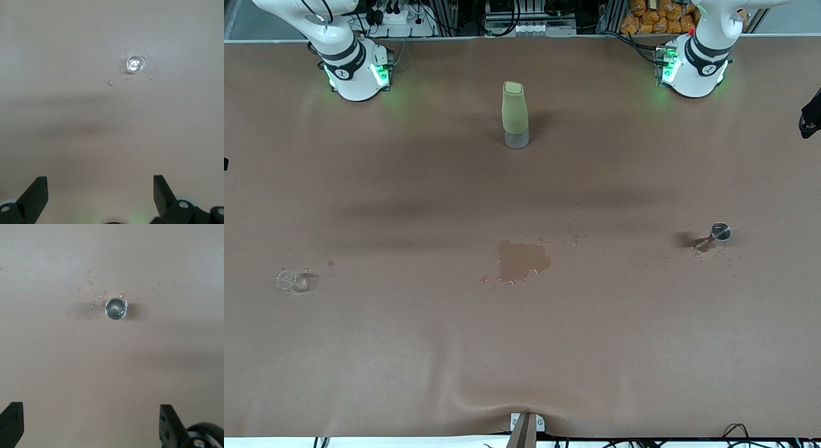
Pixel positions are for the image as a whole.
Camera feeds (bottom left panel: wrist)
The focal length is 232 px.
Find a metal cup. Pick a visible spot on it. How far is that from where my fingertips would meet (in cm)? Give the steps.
Where the fingertips would meet: pixel (91, 415), depth ≈ 16.4 cm
Metal cup: pixel (116, 308), depth ≈ 57.0 cm
Forward = object depth − fingertip depth = 57.0 − 16.4 = 40.6 cm
Right of the fingertips ≈ 3.4 cm
Down from the fingertips ≈ -11.2 cm
Distance = √(forward² + right² + down²) = √(40.6² + 3.4² + (-11.2)²) = 42.3 cm
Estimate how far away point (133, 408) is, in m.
0.67
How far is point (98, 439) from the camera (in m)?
0.69
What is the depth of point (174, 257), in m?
0.60
